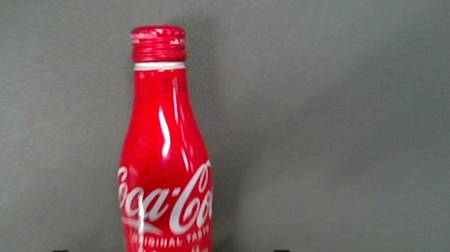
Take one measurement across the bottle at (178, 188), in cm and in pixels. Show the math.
Actual size: about 4.6 cm
Edge pixels: (118, 189), (213, 188)
Size in pixels = sqrt((213 - 118)^2 + (189 - 188)^2) = 95 px
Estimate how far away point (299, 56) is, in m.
0.20
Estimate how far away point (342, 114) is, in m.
0.20
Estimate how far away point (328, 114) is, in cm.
20.5
